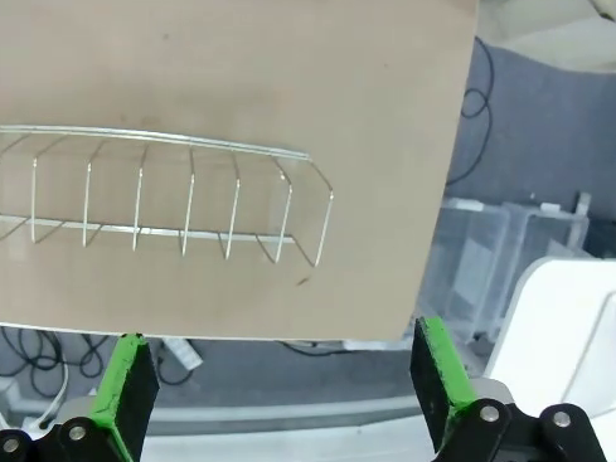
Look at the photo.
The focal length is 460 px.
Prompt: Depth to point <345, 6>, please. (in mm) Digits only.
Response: 394

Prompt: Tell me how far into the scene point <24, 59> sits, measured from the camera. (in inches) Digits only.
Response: 13.1

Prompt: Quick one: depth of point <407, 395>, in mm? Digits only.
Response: 1808

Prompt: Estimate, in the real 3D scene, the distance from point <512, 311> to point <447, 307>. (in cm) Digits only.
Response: 108.4

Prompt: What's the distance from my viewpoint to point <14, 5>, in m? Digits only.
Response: 0.313

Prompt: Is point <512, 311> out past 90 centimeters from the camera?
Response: No.

